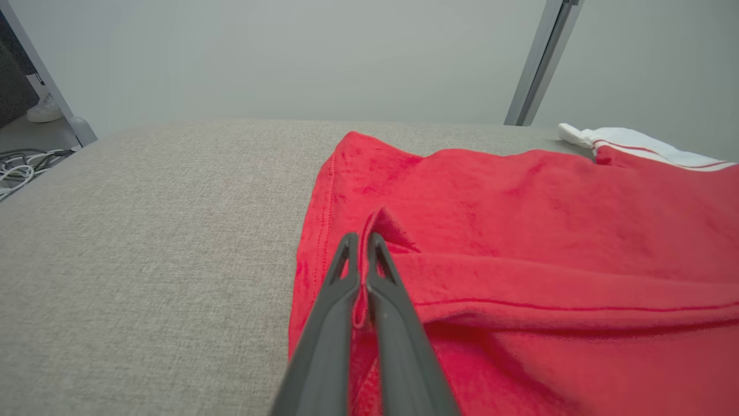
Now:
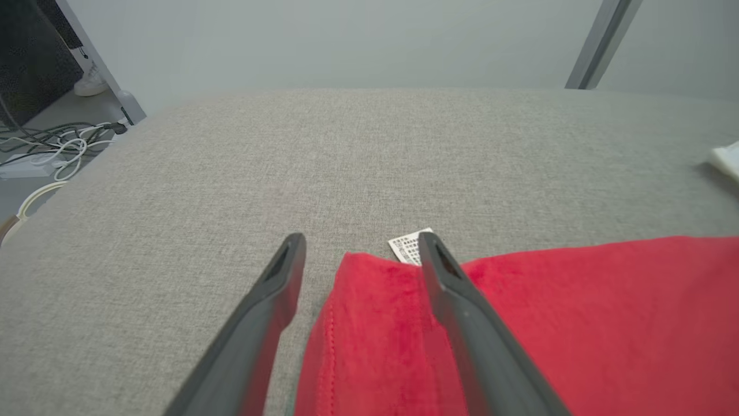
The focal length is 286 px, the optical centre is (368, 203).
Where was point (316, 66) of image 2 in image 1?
[275, 100]
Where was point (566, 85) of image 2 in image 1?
[504, 122]
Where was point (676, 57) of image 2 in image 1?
[598, 98]
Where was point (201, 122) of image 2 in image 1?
[145, 147]
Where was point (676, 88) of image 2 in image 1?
[601, 125]
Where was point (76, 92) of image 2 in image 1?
[29, 118]
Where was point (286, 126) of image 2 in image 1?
[228, 152]
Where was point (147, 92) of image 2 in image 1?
[102, 119]
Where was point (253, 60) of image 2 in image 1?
[213, 92]
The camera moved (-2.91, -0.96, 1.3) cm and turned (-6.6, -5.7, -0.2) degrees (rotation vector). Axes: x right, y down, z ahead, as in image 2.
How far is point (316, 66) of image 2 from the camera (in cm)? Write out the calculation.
In image 1: (275, 100)
Lens distortion: small
With the camera's turn undone = (275, 100) rotated by (6.6, 5.7, 0.2) degrees = (302, 64)
Disparity in x = 302 - 316 = -14 px
Pixels from centre = 302 - 368 = -66 px
Depth = (focal length * move right - pixels from centre * move ahead) / disparity = (286 * (-2.91) - (-66) * 1.3) / (-14) = (-832.26 - (-85.8)) / (-14) = -746.46 / (-14) = 53.3 cm
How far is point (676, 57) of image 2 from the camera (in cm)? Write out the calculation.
In image 1: (598, 98)
Lens distortion: too large to triangulate
Estimated depth ~ 47.9 cm
